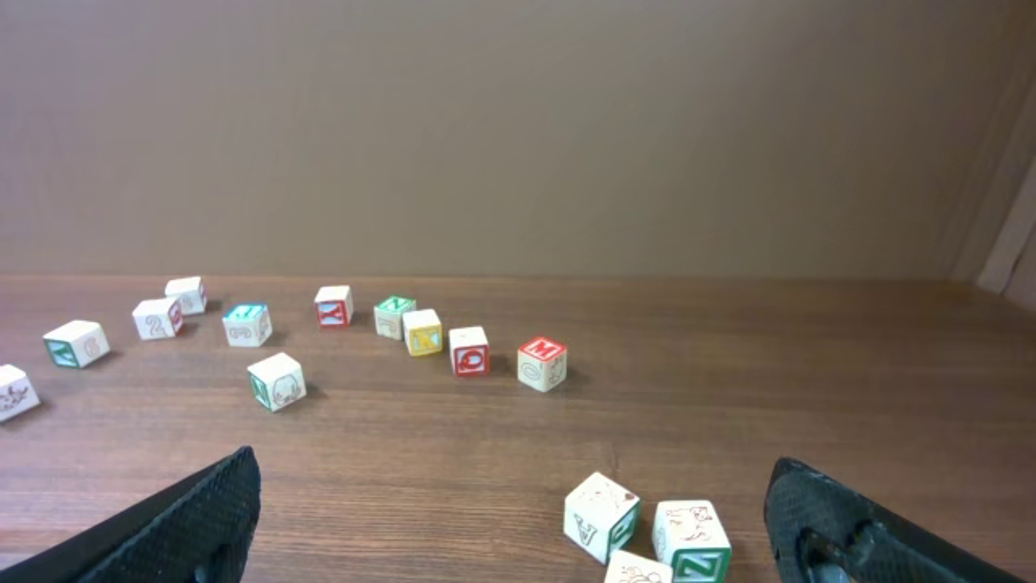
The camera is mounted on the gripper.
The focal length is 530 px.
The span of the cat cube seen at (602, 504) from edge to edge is 4.0 cm.
